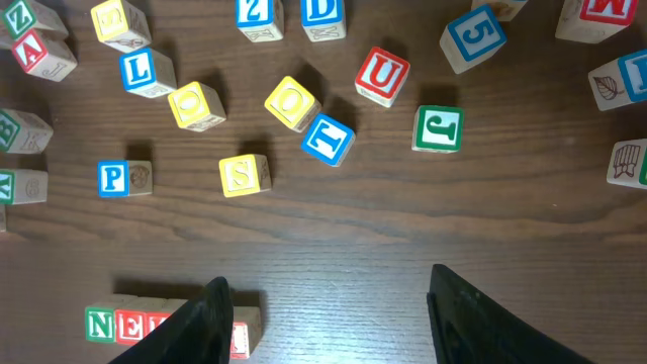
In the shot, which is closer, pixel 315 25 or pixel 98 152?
pixel 315 25

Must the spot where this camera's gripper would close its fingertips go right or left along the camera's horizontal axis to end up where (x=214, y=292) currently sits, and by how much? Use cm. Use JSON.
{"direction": "left", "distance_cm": 2.8}

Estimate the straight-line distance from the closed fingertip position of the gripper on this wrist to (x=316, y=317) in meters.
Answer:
0.200

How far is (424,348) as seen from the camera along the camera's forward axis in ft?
0.860

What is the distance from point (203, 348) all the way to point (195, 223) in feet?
0.760

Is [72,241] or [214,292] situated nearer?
[214,292]

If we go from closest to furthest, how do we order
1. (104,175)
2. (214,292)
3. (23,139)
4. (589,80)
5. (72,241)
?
(214,292) → (589,80) → (104,175) → (23,139) → (72,241)

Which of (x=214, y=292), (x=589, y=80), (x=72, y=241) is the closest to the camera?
(x=214, y=292)

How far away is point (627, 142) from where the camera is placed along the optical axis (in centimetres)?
22.1

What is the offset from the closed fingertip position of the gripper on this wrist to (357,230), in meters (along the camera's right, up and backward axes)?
(0.031, -0.006, -0.175)

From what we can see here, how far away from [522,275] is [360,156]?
15.3 cm

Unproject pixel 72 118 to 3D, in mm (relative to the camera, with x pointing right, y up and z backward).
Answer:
(-241, 60, -316)

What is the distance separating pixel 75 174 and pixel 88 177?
1.5 centimetres

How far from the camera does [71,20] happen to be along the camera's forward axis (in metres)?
0.314

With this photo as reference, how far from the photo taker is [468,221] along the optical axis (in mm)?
254

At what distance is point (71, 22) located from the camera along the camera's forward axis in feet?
1.030

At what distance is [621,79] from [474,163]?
10.0cm

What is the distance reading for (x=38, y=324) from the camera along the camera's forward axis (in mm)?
329

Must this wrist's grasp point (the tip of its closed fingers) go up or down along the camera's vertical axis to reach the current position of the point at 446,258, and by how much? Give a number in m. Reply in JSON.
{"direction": "down", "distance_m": 0.026}

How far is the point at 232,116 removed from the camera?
0.286 meters

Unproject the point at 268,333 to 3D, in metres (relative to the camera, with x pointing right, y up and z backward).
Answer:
(-0.045, -0.133, -0.285)

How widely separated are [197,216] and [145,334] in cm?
10.6

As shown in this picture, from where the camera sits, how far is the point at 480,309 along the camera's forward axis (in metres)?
0.068

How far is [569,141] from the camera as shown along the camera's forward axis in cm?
24.0

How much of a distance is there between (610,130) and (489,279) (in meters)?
0.138

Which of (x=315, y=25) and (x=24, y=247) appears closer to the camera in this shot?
(x=315, y=25)

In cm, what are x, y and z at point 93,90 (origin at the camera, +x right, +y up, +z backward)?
(-21.7, 8.6, -31.1)
